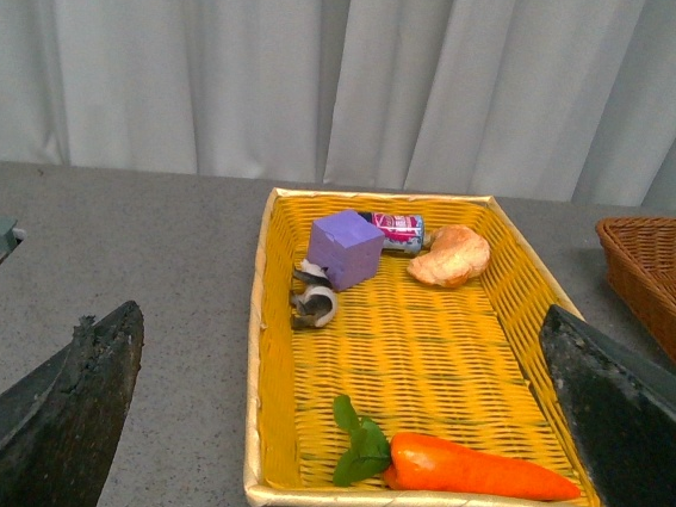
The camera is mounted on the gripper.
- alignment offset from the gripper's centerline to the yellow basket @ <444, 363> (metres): 0.133 right; 0.265 down
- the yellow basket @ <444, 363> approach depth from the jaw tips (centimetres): 24.8
